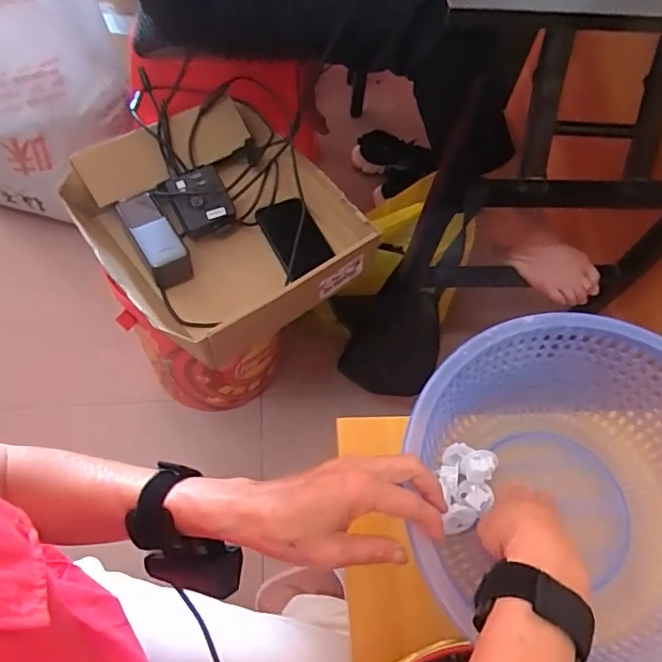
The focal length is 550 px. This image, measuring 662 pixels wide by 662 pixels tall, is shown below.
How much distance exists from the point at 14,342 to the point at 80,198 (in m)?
0.679

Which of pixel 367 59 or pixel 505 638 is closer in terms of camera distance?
pixel 505 638

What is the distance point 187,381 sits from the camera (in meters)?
0.895

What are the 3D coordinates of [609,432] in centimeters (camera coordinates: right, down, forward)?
(26.4, 9.6, 52.2)

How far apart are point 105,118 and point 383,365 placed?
0.698 metres

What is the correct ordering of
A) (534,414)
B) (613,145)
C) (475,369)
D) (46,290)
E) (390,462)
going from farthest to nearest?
(46,290) → (613,145) → (534,414) → (475,369) → (390,462)

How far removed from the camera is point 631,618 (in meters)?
0.454

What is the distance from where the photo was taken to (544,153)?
2.183ft

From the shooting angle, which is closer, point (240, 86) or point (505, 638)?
point (505, 638)

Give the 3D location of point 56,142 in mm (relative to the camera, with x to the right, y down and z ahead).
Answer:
(-498, -343, 1001)

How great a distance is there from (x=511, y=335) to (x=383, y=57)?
1.288ft

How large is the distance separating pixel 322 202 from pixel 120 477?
53.3 cm

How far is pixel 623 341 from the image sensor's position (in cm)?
46.1

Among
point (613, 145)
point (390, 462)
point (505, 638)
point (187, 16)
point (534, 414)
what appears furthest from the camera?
point (187, 16)

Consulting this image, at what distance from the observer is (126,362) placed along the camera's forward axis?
1.293m

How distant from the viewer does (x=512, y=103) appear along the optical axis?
62.5cm

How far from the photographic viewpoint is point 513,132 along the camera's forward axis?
665 millimetres

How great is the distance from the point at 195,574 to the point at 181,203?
0.508 meters

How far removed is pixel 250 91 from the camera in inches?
31.74

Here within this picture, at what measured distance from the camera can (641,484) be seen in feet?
1.665

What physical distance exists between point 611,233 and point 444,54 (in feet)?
1.691

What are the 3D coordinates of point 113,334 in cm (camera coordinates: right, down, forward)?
(-50.5, 0.7, 128.3)

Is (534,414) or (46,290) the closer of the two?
(534,414)
